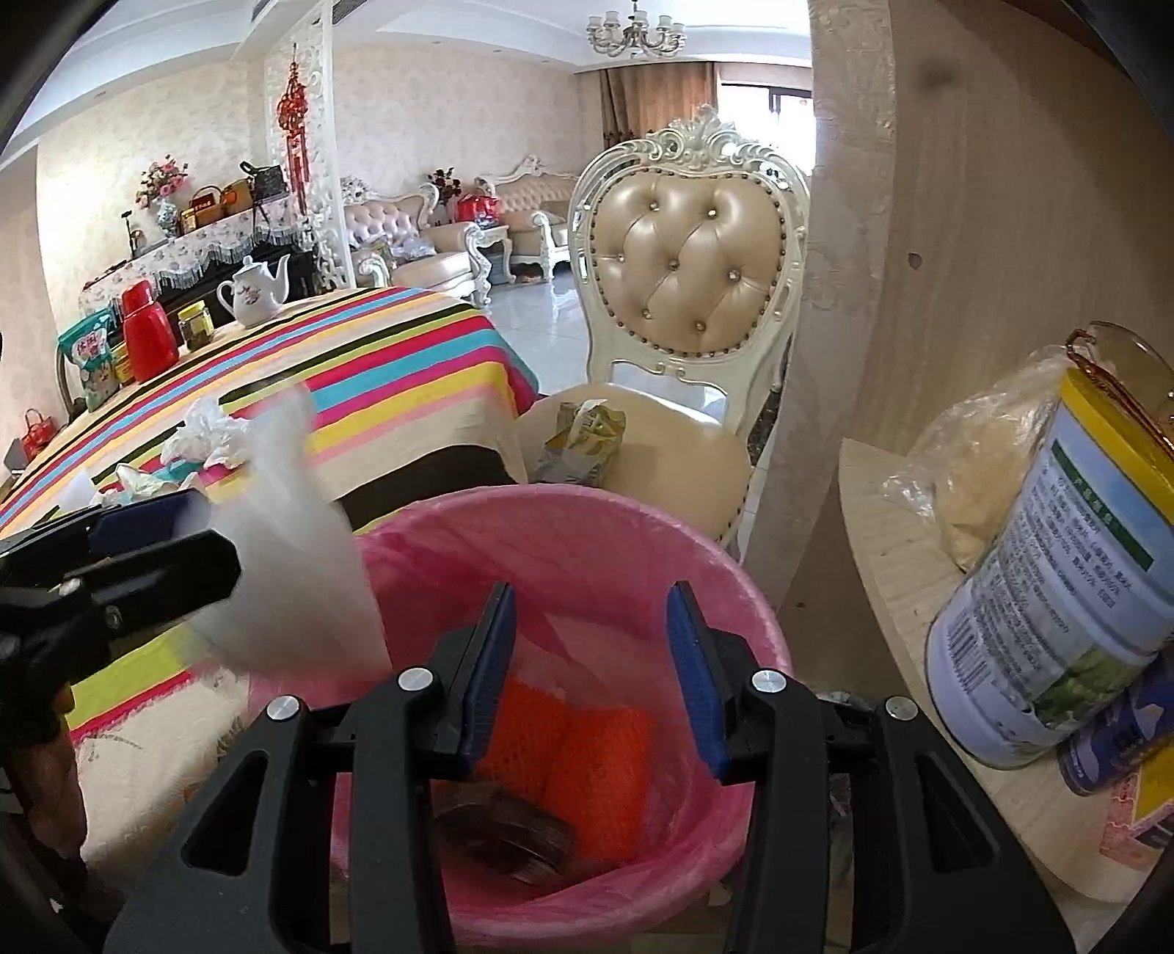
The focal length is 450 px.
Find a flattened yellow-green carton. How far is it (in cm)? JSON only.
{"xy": [583, 440], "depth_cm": 66.7}
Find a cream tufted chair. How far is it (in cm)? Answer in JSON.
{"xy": [690, 271], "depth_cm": 78.2}
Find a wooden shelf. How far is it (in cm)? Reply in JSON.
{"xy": [903, 580], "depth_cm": 18.7}
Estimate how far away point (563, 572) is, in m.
0.29
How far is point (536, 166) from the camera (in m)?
4.10
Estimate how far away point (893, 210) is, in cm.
19.5
